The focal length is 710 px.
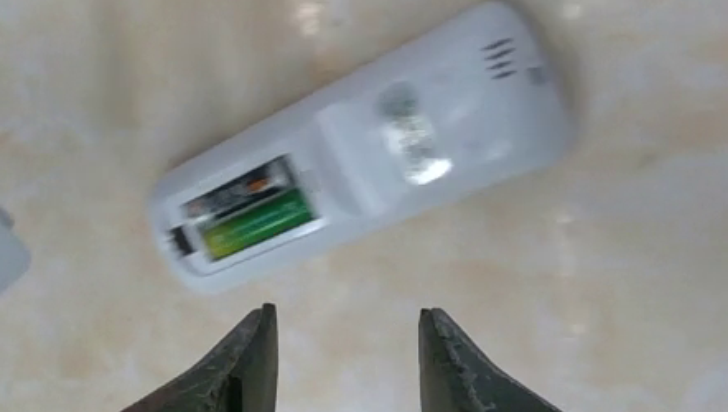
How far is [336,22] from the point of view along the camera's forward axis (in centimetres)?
21.3

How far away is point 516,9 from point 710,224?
7.7 cm

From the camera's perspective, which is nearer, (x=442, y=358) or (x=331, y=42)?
(x=442, y=358)

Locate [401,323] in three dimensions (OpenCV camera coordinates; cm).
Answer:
(1.2, 3.9, 23.5)

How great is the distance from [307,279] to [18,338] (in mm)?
161

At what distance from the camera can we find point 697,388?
20.0 centimetres

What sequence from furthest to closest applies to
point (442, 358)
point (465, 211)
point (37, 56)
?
point (37, 56), point (465, 211), point (442, 358)

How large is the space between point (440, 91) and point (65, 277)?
0.193m

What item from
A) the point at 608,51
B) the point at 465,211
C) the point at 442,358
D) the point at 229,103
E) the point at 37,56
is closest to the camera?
the point at 442,358

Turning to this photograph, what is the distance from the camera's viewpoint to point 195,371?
106mm

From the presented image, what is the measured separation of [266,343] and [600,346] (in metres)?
0.122

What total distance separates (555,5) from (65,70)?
17.6cm

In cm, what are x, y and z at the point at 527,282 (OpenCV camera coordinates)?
(4.9, 2.3, 21.3)

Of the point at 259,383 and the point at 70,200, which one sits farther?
the point at 70,200

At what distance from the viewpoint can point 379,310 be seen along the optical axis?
0.778ft

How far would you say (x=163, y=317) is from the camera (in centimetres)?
28.0

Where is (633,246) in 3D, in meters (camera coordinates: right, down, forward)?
(0.075, 0.011, 0.196)

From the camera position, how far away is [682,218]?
18.9 cm

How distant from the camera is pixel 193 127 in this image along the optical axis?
246 millimetres

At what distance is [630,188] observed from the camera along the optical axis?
0.631 ft

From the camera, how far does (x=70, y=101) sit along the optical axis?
26.6 centimetres

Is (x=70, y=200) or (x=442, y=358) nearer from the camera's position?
(x=442, y=358)

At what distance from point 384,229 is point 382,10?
67mm
